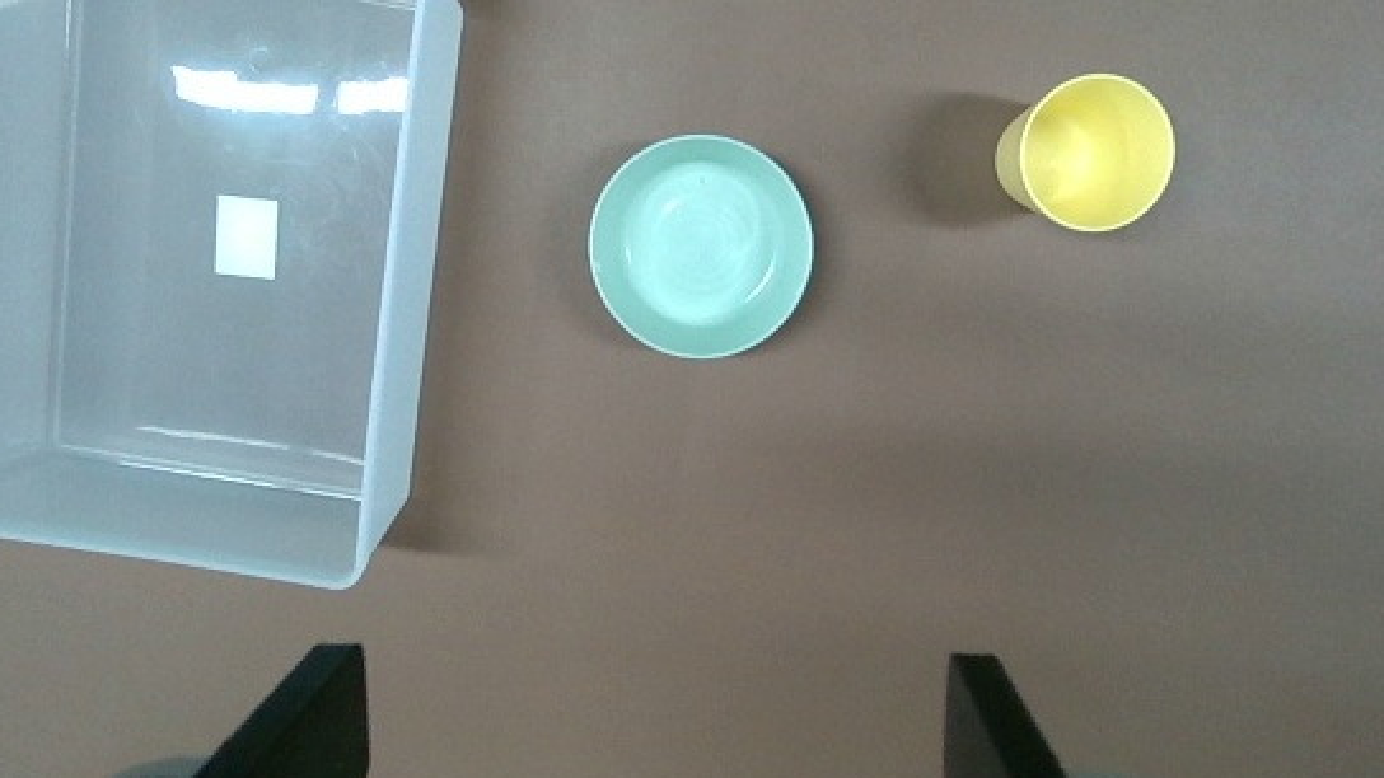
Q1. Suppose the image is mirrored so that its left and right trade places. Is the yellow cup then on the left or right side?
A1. left

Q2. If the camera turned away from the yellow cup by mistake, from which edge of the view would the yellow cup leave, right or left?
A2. right

